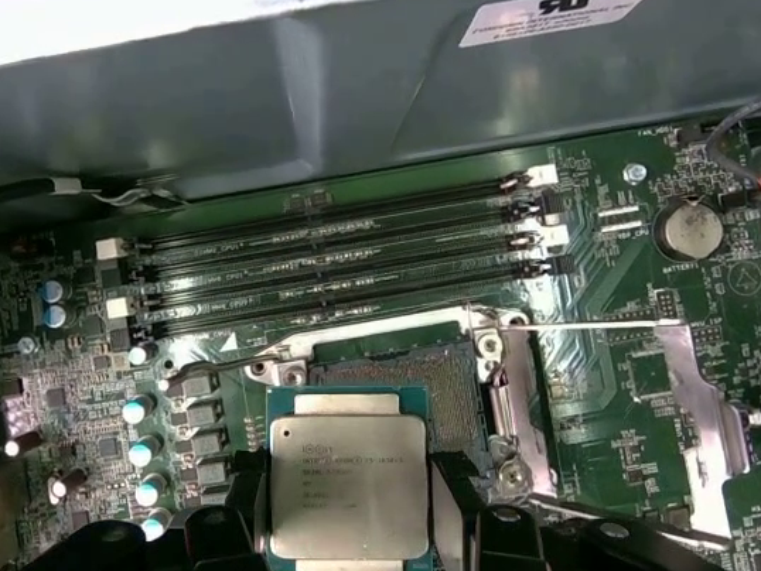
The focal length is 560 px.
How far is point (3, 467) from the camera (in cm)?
19.1
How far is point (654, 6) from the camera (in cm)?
9.8
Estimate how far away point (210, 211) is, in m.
0.204
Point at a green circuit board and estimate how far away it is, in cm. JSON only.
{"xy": [224, 276], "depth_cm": 20.2}
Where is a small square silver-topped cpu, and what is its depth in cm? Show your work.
Location: (347, 472)
Edges: (349, 414), (349, 558)
Apparent size = 558 - 414 = 144 px
Real size ≈ 3.7 cm
Depth = focal length × real size / apparent size = 560 × 3.7 / 144 = 14.4 cm
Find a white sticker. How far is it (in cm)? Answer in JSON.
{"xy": [582, 7], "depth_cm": 9.3}
